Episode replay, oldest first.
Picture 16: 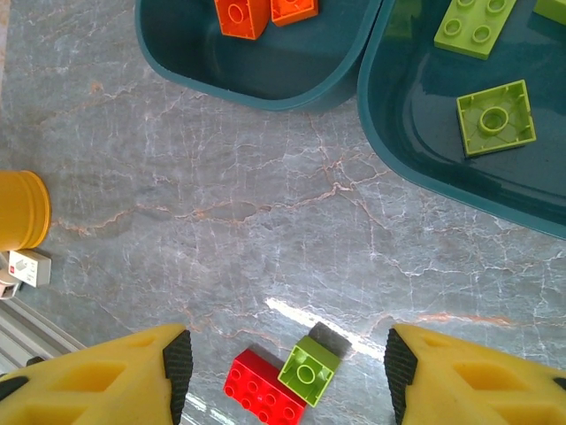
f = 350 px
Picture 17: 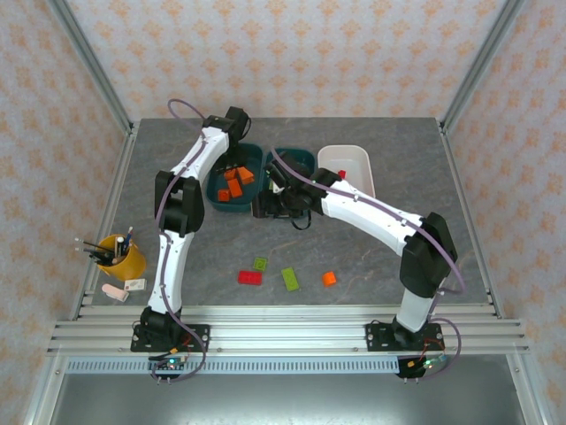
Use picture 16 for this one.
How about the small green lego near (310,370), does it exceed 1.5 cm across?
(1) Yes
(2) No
(1) Yes

